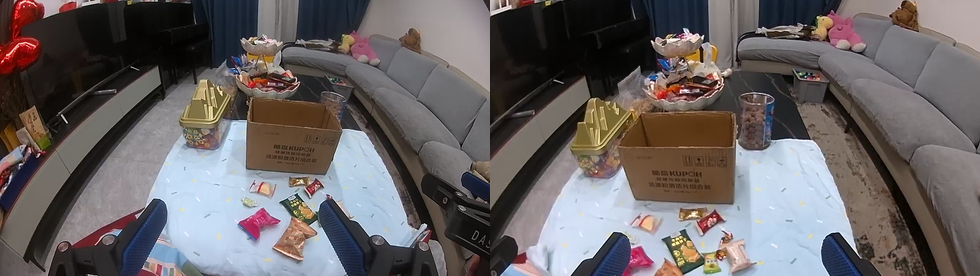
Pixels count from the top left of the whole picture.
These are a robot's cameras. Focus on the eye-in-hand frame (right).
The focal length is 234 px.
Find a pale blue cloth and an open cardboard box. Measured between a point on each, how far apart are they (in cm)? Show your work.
Pale blue cloth: at (779, 207), depth ~ 50.0 cm
Open cardboard box: at (685, 165), depth ~ 44.4 cm
Offset in the image plane ~ 21.7 cm
Depth offset = 50.0 - 44.4 = 5.6 cm
Straight-line distance = sqrt(offset in the image plane**2 + depth offset**2) = sqrt(21.7**2 + 5.6**2) = 22.4 cm
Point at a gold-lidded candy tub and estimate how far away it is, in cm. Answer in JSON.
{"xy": [602, 140], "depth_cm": 54.0}
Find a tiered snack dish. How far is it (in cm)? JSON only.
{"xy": [685, 89], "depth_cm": 74.1}
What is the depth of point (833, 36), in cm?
208.5
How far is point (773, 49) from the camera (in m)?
1.892
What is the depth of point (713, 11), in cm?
229.4
